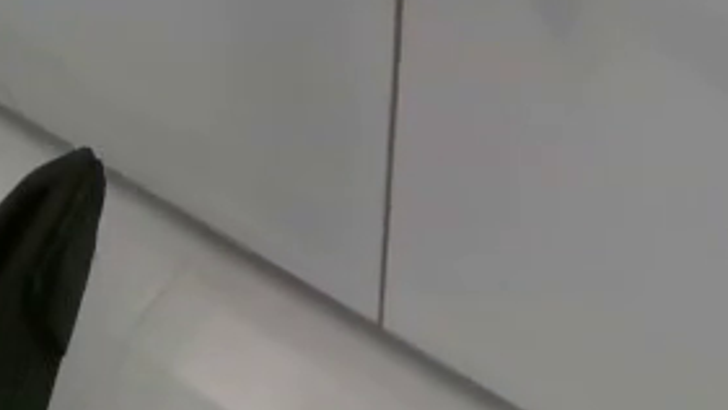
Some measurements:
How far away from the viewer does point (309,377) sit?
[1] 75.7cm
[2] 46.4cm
1

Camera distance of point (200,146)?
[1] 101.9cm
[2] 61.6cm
2

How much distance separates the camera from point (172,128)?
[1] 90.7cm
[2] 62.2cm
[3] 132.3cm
2

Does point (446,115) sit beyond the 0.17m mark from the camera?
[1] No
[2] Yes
2

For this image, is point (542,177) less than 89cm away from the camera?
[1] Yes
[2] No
1

